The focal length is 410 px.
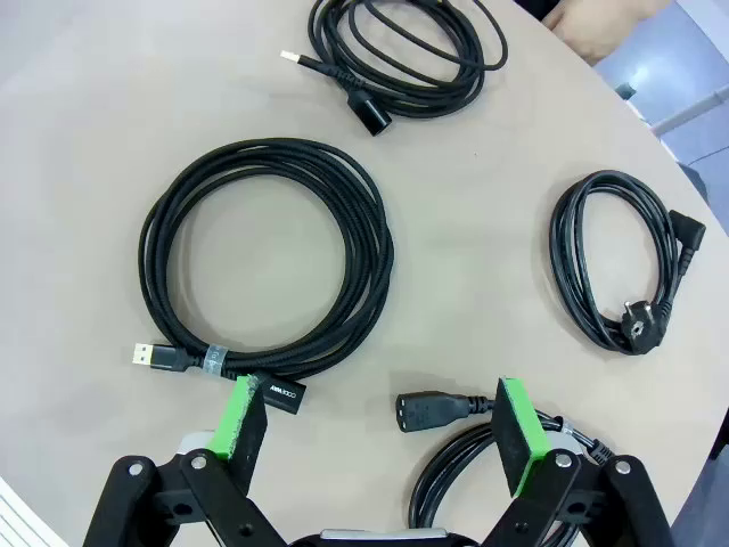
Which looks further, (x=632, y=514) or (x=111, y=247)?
(x=111, y=247)

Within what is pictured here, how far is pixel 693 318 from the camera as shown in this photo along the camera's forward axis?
310mm

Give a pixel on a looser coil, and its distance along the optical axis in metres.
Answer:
(404, 52), 0.284 metres

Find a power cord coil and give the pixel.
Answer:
(620, 267)

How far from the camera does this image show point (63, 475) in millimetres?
208

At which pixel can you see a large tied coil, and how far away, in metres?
[267,267], 0.249 metres

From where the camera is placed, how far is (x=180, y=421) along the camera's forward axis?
229 millimetres

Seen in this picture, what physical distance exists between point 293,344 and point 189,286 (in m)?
0.075

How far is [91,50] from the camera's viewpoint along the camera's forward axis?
242mm

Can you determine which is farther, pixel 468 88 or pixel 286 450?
pixel 468 88

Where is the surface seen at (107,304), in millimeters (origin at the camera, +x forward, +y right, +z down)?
(229, -165, 14)

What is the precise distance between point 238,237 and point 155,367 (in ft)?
0.309

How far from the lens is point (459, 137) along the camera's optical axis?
28.2 cm

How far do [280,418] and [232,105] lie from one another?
210mm

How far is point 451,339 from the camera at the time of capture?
0.264m

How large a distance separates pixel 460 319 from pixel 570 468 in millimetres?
181

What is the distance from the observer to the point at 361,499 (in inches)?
9.54

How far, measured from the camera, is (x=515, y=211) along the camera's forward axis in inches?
11.14

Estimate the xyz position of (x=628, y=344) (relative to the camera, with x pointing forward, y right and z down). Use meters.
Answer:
(0.280, 0.208, 0.049)

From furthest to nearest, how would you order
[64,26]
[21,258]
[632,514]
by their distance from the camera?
[64,26] → [21,258] → [632,514]
